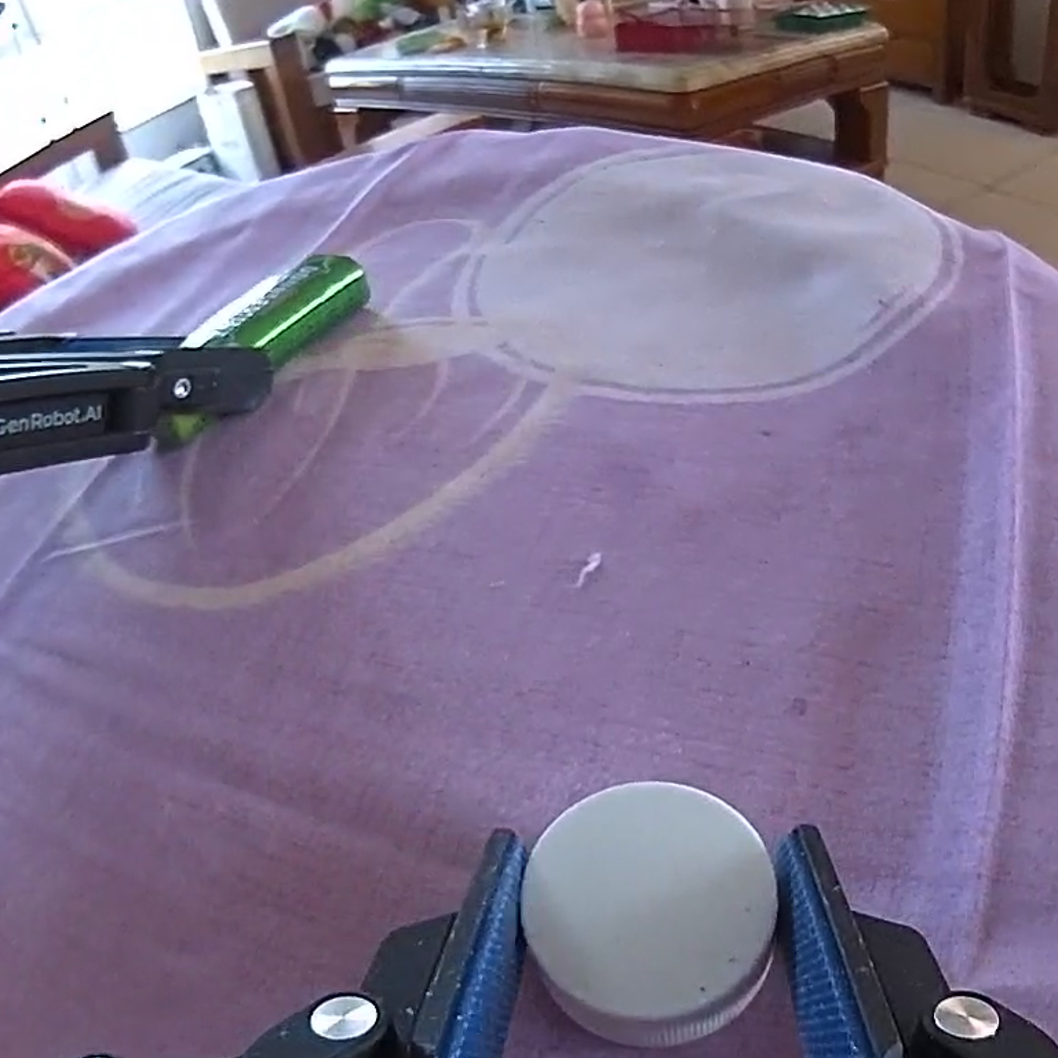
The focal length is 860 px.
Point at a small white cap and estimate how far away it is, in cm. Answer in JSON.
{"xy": [648, 887], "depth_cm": 11.0}
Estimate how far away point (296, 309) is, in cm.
22.4
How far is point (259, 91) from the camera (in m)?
2.205
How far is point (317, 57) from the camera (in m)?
2.164
